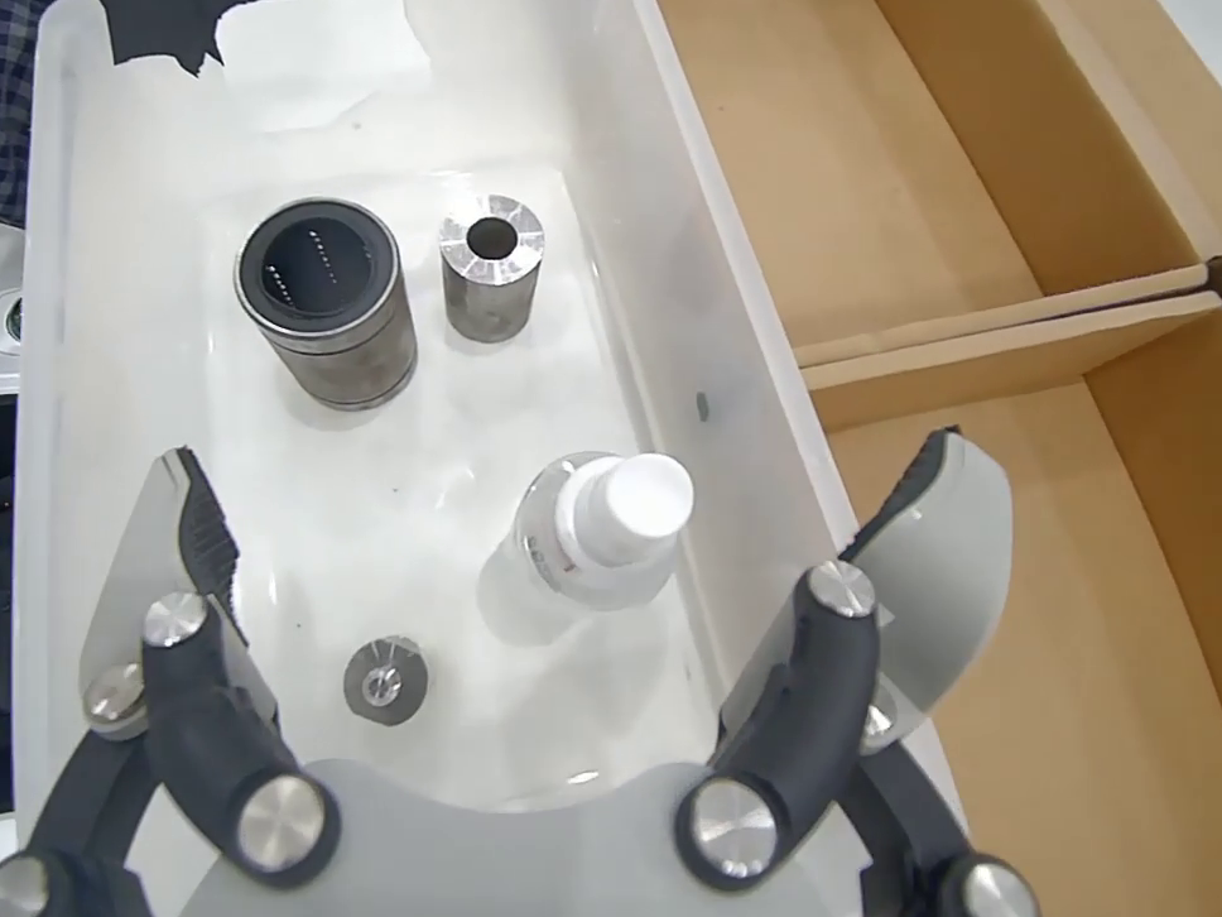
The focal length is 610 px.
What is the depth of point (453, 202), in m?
0.278
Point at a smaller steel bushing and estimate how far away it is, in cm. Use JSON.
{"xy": [490, 268], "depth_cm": 21.3}
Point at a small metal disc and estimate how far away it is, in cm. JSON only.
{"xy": [389, 681], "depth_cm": 17.6}
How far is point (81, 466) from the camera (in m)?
0.158
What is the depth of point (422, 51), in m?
0.225
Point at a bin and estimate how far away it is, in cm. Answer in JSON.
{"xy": [42, 273], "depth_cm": 15.1}
